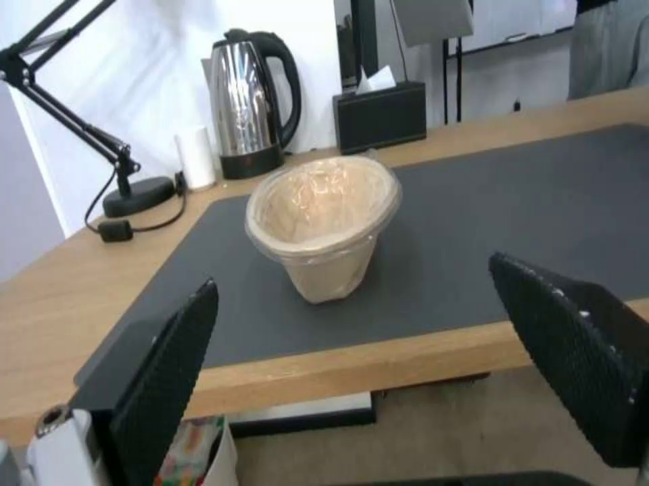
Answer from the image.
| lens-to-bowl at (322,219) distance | 15.0 inches. |
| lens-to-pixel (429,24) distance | 66.2 inches. |
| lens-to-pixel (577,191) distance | 15.7 inches. |
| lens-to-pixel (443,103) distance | 104.6 inches. |
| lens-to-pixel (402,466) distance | 40.9 inches. |
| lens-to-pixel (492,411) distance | 44.6 inches. |
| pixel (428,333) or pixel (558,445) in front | Pixel (428,333). |
